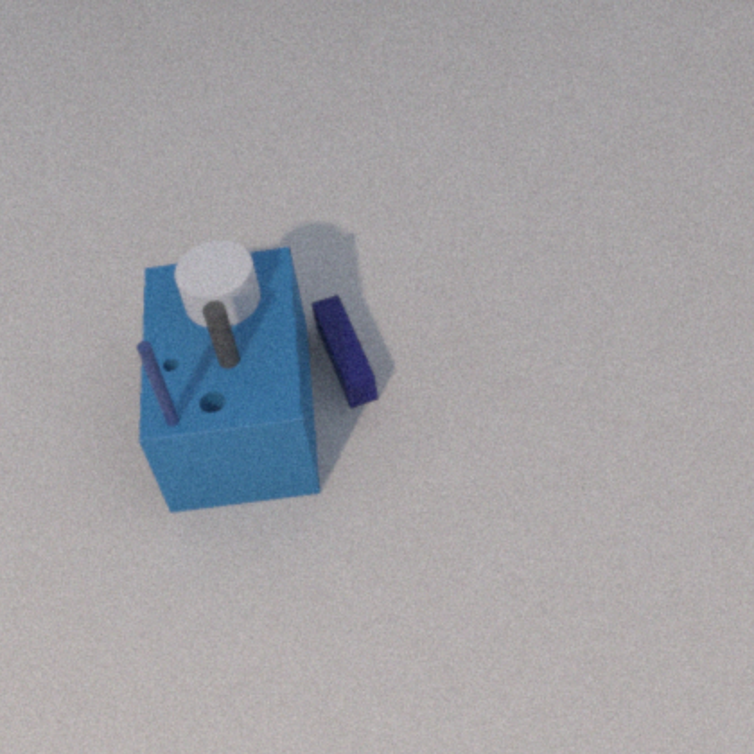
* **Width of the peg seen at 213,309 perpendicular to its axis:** 1 cm
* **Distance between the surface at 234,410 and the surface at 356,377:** 8 cm
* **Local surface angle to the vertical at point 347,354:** 89°
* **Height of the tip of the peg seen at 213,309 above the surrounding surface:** 4 cm
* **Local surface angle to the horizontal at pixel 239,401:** 0°
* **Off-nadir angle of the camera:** 39°
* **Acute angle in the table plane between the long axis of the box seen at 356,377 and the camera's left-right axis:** 71°
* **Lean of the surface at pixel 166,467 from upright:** 0°
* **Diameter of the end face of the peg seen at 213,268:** 4 cm
